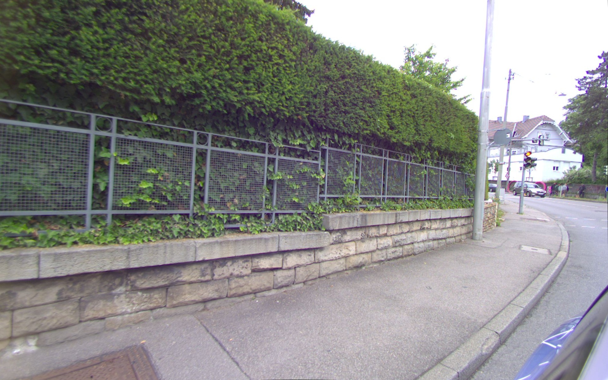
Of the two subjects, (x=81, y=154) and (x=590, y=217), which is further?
(x=590, y=217)

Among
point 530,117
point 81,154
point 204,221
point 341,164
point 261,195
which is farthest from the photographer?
point 530,117

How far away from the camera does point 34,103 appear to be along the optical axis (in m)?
2.38

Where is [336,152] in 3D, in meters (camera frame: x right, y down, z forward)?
(0.53, -0.47, 4.60)

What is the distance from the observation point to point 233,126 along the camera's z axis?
356 cm

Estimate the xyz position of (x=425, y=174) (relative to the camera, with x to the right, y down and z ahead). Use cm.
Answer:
(249, -23, 626)

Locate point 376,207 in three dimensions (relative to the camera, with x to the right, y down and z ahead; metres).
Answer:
(1.27, 0.34, 5.20)

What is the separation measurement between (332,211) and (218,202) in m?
1.62

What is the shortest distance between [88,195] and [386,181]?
4439 mm

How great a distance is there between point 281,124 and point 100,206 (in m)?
2.12

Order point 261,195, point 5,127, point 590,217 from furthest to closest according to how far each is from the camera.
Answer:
point 590,217
point 261,195
point 5,127

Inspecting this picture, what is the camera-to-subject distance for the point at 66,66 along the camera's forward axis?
94.4 inches

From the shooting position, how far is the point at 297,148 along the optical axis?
4106 mm

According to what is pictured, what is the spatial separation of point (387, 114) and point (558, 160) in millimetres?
61034

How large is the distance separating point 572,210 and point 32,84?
82.4 ft

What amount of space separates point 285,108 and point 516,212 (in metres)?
16.7

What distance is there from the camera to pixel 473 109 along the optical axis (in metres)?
8.23

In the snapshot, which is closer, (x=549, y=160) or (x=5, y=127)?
(x=5, y=127)

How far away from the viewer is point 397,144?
230 inches

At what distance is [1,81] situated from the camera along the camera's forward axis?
2.34 meters

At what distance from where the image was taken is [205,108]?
10.4 feet

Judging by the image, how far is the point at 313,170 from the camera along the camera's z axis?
4.21 meters

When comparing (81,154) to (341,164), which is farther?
(341,164)
